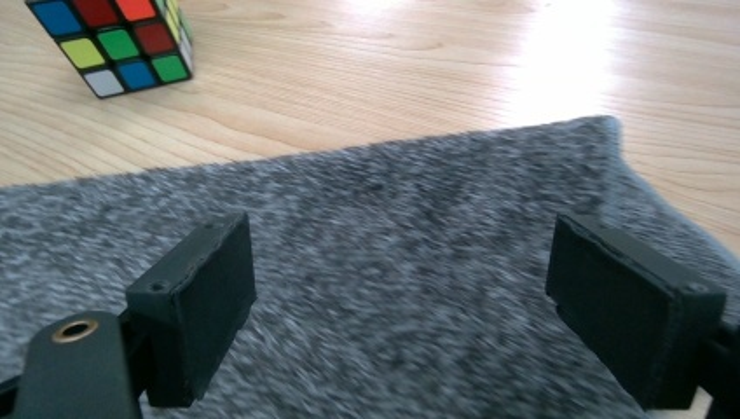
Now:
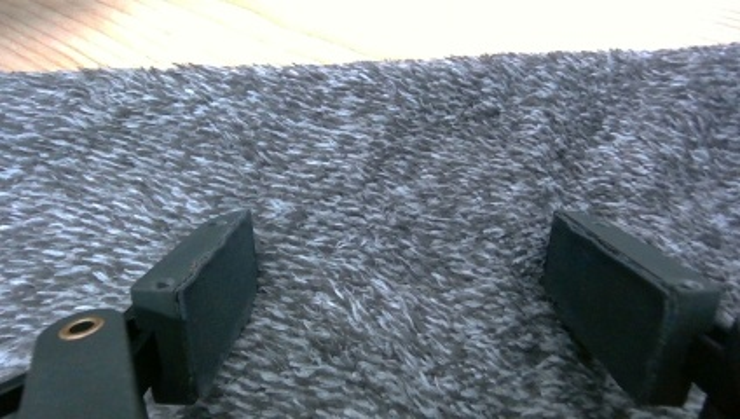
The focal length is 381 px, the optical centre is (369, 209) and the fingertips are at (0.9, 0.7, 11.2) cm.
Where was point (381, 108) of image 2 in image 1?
[294, 190]
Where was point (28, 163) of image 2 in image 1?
[34, 251]
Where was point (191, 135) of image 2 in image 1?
[155, 220]
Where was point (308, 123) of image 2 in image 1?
[241, 205]
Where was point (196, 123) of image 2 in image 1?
[159, 211]
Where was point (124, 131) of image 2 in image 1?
[107, 222]
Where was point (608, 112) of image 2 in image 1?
[467, 179]
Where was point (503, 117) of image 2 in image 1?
[385, 190]
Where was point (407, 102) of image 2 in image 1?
[313, 184]
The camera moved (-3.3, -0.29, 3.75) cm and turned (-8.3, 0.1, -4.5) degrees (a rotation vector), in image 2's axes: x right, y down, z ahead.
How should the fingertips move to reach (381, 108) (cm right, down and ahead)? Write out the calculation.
In image 1: (294, 190)
Lens distortion: small
With the camera's turn undone = (294, 190) rotated by (8.3, -0.1, 4.5) degrees = (296, 128)
Shift in x = 296 - 381 = -85 px
Pixels from centre = 296 - 369 = -73 px
Depth = (focal length * move right - pixels from centre * move ahead) / shift = (381 * (-3.3) - (-73) * 3.75) / (-85) = (-1257.3 - (-273.75)) / (-85) = -983.55 / (-85) = 11.6 cm
Right of the camera = (x - centre x) * depth / focal length = (381 - 369) * 11.6 / 381 = 0.4 cm
Down from the camera = (y - centre y) * depth / focal length = (108 - 209) * 11.6 / 381 = -3.1 cm
Offset = (right, down, depth) - fingertips = (0.4, -3.1, 11.6) - (0.9, 0.7, 11.2) = (-0.5, -3.8, 0.4) cm
Between the fingers? no
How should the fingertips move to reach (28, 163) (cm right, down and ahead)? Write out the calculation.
In image 1: (34, 251)
Lens distortion: small
With the camera's turn undone = (34, 251) rotated by (8.3, -0.1, 4.5) degrees = (33, 169)
Shift in y = 169 - 163 = 6 px, too small to triangulate
Depth by eye ≈ 11.8 cm
Right of the camera = (x - centre x) * depth / focal length = (28 - 369) * 11.8 / 381 = -10.6 cm
Down from the camera = (y - centre y) * depth / focal length = (163 - 209) * 11.8 / 381 = -1.4 cm
Offset = (right, down, depth) - fingertips = (-10.6, -1.4, 11.8) - (0.9, 0.7, 11.2) = (-11.5, -2.1, 0.6) cm
Between the fingers? no
